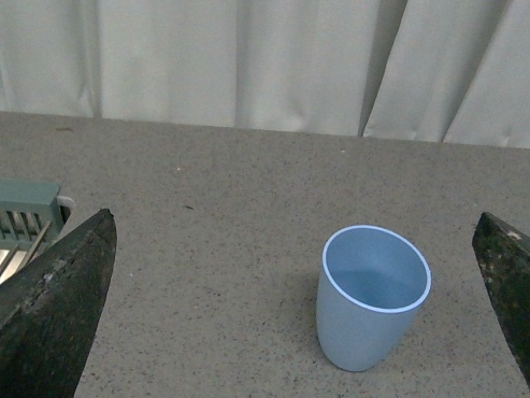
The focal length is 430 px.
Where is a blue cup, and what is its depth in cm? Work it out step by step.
Pixel: (375, 279)
Edge pixels: (363, 370), (382, 228)
Span in the image = sqrt((382 - 363)^2 + (370 - 228)^2) = 143 px
Physical span ≈ 11.3 cm
Depth = focal length * physical span / span in the image = 430 * 11.3 / 143 = 34.0 cm
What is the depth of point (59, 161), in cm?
55.3
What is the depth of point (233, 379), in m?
0.338
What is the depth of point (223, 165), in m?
0.569
